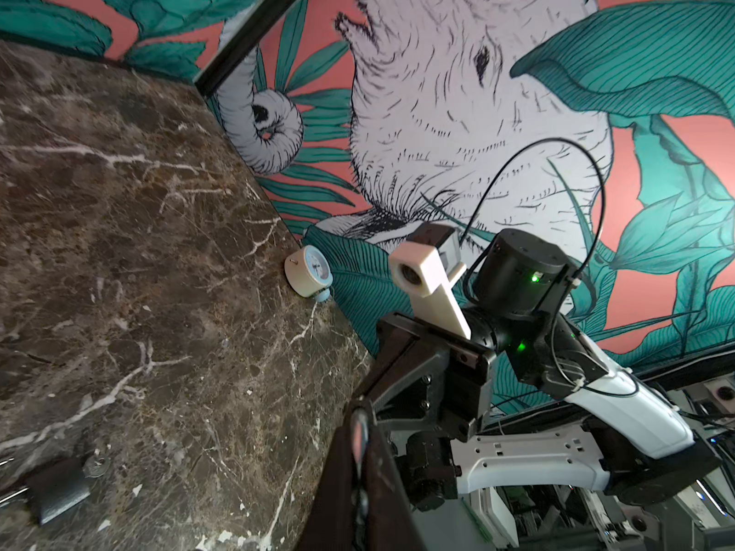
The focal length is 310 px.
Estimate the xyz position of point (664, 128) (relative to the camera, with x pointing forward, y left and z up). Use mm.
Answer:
(531, -497, 231)

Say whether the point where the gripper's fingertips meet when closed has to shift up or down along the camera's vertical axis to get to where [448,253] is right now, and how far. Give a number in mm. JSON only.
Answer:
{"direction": "up", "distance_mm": 63}

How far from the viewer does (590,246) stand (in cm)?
62.2

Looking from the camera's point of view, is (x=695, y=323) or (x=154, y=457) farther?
(x=695, y=323)

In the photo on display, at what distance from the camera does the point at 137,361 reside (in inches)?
12.17

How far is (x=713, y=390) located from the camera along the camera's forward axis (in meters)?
0.63

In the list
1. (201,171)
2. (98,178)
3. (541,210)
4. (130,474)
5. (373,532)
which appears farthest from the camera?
(541,210)

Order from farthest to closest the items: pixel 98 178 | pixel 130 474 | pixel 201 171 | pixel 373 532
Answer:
pixel 201 171, pixel 98 178, pixel 130 474, pixel 373 532

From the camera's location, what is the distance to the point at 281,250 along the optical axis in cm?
61.1

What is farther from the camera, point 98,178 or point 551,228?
point 551,228

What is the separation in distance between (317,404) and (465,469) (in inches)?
9.21

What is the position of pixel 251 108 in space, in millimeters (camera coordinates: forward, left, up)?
(671, 259, 350)

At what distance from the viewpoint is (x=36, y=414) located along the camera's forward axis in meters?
0.23

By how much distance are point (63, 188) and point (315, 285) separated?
36.0 cm

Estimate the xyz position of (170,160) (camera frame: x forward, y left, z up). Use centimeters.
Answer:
(46.4, 30.5, 16.7)

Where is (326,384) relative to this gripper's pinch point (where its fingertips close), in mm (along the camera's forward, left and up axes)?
(453, 69, -130)

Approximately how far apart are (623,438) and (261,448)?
1.459 ft

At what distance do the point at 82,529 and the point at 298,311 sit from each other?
371 millimetres

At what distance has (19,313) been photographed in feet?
0.82

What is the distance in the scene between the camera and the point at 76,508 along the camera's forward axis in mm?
233

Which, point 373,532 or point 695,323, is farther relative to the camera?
point 695,323

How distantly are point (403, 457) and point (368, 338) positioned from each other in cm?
32.5

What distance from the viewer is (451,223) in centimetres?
66.3

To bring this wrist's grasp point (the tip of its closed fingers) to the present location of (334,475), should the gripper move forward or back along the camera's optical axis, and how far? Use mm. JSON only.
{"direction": "back", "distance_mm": 21}

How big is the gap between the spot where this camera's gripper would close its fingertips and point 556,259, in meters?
0.25

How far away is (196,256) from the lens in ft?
1.40

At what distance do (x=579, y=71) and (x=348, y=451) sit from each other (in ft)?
2.25
